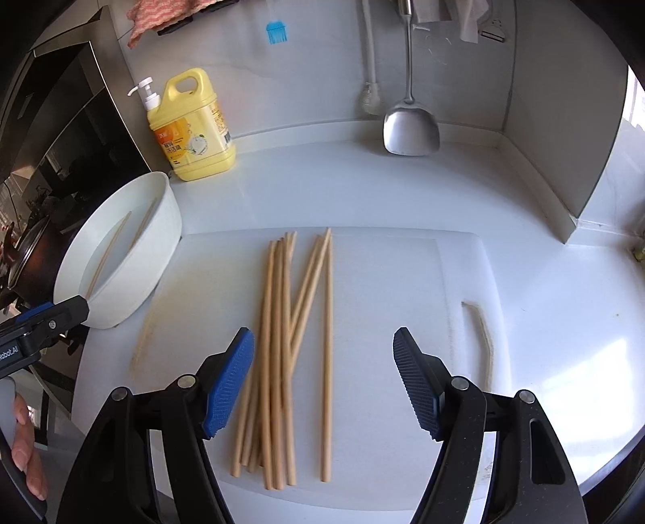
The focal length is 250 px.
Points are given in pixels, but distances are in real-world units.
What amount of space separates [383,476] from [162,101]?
580 millimetres

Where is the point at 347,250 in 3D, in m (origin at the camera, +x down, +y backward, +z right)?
(-0.026, -0.255, 0.024)

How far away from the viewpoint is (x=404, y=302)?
21.5 cm

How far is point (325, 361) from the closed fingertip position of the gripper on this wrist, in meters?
0.07

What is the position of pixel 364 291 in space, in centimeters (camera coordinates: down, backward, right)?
(1.5, -22.6, 3.7)

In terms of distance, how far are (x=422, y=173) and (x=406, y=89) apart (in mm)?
143

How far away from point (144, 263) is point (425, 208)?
35.9cm

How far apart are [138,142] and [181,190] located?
0.16m

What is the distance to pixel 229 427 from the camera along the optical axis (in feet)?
0.56

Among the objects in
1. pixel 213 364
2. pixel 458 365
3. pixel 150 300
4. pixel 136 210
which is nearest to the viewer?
pixel 213 364

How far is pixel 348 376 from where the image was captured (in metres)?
0.19

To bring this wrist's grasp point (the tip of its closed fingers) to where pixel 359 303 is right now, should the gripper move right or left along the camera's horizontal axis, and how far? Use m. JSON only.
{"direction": "right", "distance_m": 0.031}

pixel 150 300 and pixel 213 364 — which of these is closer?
pixel 213 364

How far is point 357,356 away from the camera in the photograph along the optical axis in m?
0.19

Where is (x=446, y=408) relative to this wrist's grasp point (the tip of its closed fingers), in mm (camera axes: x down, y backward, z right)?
(7, 63, 39)

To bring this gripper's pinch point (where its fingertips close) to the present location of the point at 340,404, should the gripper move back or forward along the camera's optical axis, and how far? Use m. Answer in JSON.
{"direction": "forward", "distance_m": 0.045}

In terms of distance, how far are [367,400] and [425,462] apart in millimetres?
73

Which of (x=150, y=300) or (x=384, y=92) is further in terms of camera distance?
(x=384, y=92)

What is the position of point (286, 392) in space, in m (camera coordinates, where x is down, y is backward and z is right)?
(0.090, -0.174, -0.029)

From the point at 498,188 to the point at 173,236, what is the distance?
19.44 inches

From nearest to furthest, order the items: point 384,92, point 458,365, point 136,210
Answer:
point 458,365
point 384,92
point 136,210

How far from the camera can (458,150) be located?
1.214ft

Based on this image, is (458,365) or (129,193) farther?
(129,193)

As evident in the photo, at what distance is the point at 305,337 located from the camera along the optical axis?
0.686 ft

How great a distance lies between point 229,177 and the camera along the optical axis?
15.85 inches

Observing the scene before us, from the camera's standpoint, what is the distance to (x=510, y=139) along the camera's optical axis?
12.98 inches

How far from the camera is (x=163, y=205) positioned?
264 mm
